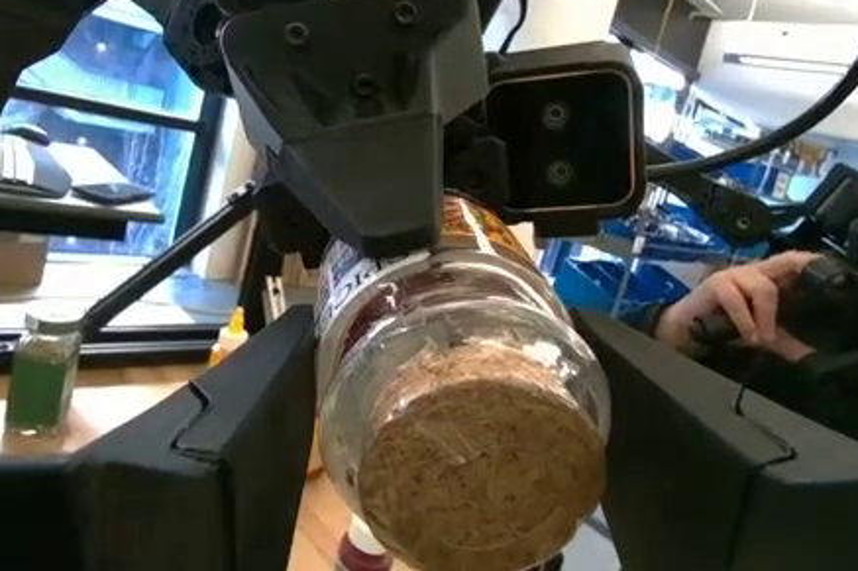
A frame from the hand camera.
1. Relative position in the image: is the small jar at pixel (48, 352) right or left of the cork stopper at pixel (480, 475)?
Left
2. With the cork stopper as the destination, does the small jar travel closer to the camera or farther from the camera?
Closer
